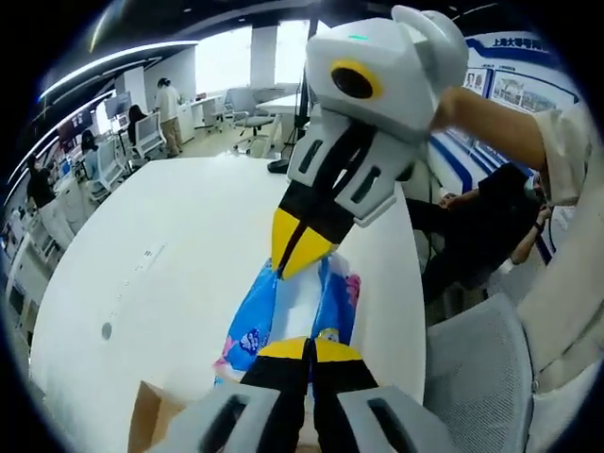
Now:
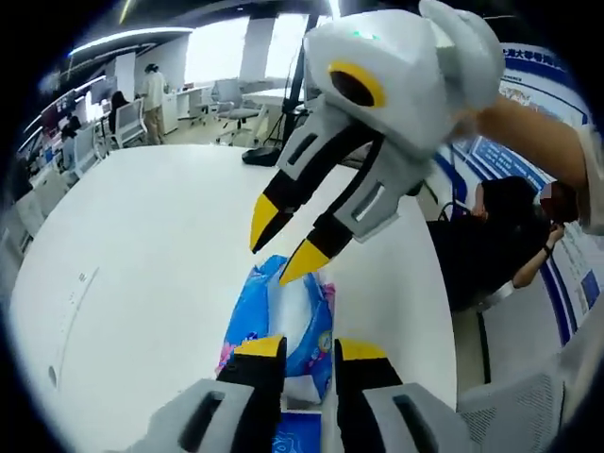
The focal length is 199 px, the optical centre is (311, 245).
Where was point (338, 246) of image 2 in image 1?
moved
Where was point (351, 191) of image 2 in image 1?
moved
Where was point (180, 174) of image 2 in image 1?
[221, 181]
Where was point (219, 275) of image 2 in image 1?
[260, 243]
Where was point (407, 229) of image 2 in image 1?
[390, 214]
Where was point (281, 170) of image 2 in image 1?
[296, 181]
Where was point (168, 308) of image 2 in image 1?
[227, 263]
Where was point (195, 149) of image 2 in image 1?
[228, 161]
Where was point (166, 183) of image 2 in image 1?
[211, 188]
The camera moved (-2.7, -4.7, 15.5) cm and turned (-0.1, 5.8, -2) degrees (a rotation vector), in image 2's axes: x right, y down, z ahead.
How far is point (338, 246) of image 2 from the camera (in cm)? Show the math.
Same point in image 1: it moved, so can't triangulate
Estimated depth ~ 12.2 cm
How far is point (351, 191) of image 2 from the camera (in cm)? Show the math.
Same point in image 1: it moved, so can't triangulate
Estimated depth ~ 11.3 cm
